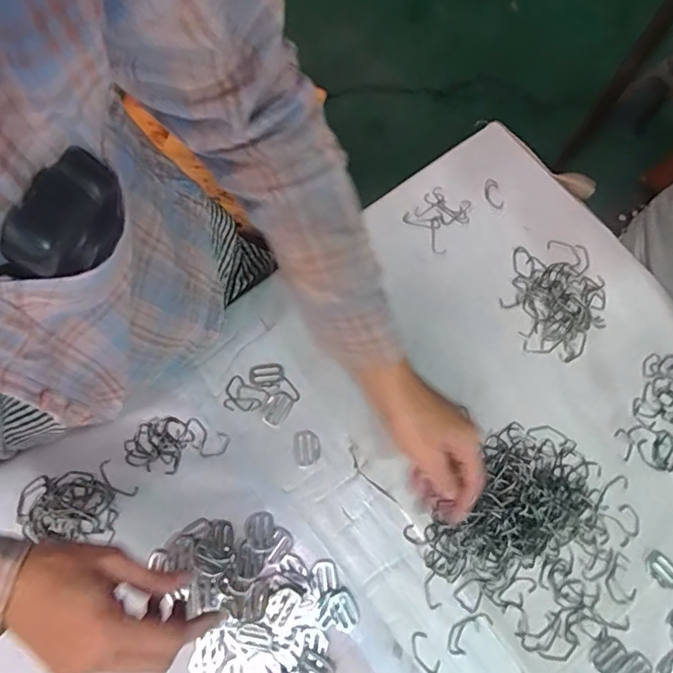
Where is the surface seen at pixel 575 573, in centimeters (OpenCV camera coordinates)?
(22.2, 22.0, 50.0)

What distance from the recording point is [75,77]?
189 mm

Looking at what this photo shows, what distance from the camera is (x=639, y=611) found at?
48.8cm

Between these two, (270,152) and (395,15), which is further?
(395,15)

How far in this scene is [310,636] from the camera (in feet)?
1.553

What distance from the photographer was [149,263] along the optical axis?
0.410 metres

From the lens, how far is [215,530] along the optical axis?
0.500m

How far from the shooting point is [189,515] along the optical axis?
1.652ft

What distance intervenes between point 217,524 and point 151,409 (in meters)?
0.130

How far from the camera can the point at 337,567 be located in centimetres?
49.5

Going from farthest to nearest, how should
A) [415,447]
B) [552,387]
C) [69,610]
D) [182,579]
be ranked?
[552,387] > [415,447] > [182,579] > [69,610]

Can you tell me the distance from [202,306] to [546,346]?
0.349 metres

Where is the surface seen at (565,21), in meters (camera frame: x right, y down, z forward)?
(0.738, -1.011, 1.781)

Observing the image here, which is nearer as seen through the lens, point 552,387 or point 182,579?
point 182,579

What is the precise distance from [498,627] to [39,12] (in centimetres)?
53.3

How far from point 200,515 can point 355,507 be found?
0.146m

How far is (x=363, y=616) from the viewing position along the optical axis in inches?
19.01

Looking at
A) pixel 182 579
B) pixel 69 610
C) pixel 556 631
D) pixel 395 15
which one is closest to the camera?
pixel 69 610

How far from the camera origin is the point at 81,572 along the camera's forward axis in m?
0.324

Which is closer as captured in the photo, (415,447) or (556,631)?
(415,447)

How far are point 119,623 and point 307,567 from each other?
20.7cm

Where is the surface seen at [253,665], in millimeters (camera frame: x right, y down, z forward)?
(-73, 288, 466)

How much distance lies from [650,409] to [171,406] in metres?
0.481
